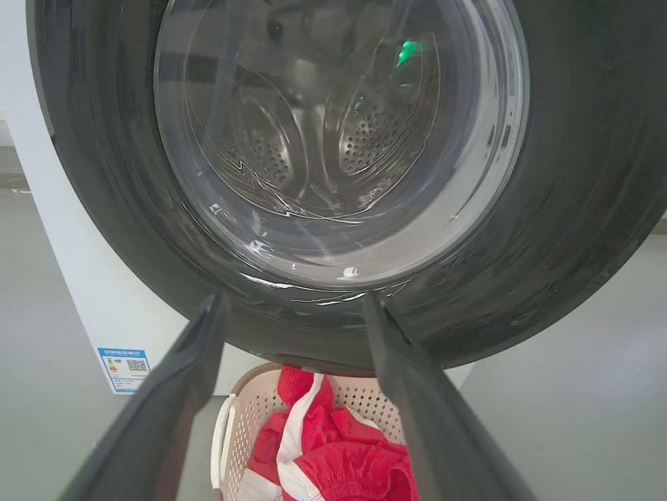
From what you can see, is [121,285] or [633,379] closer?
[121,285]

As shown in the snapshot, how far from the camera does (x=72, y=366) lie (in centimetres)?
54.6

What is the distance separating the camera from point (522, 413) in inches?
26.77

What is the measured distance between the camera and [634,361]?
0.891 m

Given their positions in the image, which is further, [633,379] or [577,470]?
[633,379]

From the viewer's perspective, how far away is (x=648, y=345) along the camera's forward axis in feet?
3.166

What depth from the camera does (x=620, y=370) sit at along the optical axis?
2.793ft

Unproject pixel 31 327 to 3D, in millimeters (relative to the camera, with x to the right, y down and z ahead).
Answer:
(-585, 148, 586)

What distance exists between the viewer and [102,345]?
17.85 inches

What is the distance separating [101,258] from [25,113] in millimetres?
168

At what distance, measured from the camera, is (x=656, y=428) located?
0.714 meters

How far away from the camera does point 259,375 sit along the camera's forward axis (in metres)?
0.473

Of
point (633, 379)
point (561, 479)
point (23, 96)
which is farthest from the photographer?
point (633, 379)

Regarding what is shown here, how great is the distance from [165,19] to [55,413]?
57.9cm

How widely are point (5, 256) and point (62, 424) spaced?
1.668 ft

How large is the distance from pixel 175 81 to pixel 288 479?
482 millimetres

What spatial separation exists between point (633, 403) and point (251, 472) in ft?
2.823

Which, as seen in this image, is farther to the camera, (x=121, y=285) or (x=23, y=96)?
(x=121, y=285)

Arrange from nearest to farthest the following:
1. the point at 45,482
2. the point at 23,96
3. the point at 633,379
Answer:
the point at 23,96 → the point at 45,482 → the point at 633,379

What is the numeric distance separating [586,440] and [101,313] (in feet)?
2.918

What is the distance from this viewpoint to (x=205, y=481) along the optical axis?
1.469 ft

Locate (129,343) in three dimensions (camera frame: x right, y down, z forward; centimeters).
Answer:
(-29.5, 13.4, 45.6)

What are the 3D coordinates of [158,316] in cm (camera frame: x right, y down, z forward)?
(-23.8, 8.9, 43.7)
